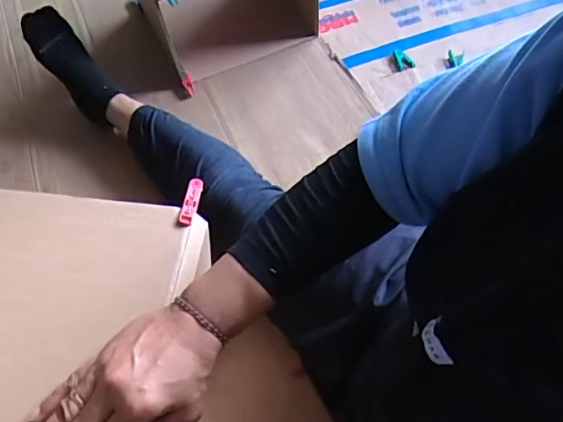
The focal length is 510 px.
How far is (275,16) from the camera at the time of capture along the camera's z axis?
118.8cm

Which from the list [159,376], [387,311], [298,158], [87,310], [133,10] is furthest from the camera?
[133,10]

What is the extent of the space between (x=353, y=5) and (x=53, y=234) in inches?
31.79

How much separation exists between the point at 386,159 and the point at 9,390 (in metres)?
0.338

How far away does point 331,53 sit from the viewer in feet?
3.170

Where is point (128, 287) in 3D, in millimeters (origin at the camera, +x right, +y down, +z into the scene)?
(-131, 65, 433)

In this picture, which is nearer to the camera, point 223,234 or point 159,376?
point 159,376

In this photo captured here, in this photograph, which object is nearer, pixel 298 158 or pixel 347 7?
pixel 298 158

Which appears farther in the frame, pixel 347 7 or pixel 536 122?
pixel 347 7

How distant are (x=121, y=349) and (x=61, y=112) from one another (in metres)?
0.682

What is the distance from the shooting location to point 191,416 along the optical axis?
36.6 cm

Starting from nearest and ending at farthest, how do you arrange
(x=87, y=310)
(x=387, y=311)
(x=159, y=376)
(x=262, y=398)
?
(x=159, y=376)
(x=87, y=310)
(x=387, y=311)
(x=262, y=398)

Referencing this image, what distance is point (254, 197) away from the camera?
0.669m

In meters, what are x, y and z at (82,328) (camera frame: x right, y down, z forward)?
(-0.161, 0.095, 0.412)

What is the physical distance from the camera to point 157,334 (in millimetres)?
373

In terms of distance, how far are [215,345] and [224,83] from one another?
0.648m

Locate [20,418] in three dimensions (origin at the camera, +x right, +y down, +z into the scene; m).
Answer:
(-0.194, 0.155, 0.378)

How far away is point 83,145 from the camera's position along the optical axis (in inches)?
34.32

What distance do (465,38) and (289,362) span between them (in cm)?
68.5

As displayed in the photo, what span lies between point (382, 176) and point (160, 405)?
23.1 cm

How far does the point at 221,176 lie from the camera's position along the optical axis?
71.0 cm

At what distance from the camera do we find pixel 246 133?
0.865 metres

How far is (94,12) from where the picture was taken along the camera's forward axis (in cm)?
101.1
